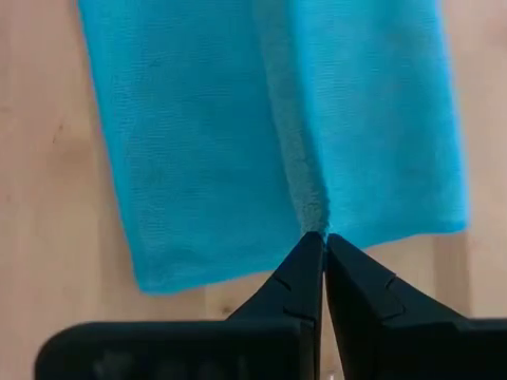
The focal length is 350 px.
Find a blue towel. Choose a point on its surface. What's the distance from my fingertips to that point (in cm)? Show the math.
Where the fingertips would meet: pixel (332, 249), depth ≈ 10.9 cm
Blue towel: pixel (277, 107), depth ≈ 15.6 cm
Ahead = object depth - fingertip depth = 15.6 - 10.9 = 4.7 cm
Right of the fingertips ≈ -2.0 cm
Down from the fingertips ≈ -5.6 cm
Total distance = √(ahead² + right² + down²) = √(4.7² + (-2.0)² + (-5.6)²) = 7.6 cm
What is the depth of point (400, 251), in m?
0.170
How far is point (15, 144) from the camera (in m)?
0.144
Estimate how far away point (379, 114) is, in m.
0.164
